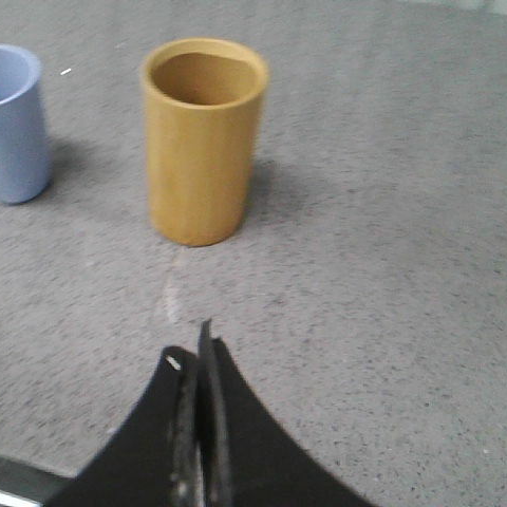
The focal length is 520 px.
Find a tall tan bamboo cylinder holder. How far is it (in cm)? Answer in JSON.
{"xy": [204, 85], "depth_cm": 38.0}
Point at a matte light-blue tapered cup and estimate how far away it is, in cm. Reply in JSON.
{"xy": [0, 139], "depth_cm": 37.5}
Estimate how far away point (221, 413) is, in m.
0.083
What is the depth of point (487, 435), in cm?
31.6
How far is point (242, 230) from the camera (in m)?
0.421
